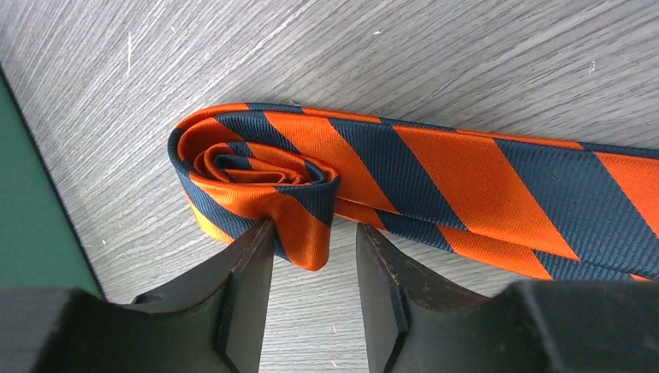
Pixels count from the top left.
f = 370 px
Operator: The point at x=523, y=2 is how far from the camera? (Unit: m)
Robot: around 0.11m
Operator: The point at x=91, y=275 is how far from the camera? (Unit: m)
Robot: around 0.31m
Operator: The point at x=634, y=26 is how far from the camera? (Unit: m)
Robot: around 0.10m
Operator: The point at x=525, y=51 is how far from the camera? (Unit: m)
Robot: around 0.11m
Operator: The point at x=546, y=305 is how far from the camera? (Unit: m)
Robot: around 0.03m
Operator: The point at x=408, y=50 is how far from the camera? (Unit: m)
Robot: around 0.13m
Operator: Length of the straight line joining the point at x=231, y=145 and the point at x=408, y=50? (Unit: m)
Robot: around 0.08m
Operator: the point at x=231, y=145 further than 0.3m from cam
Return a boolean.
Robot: false
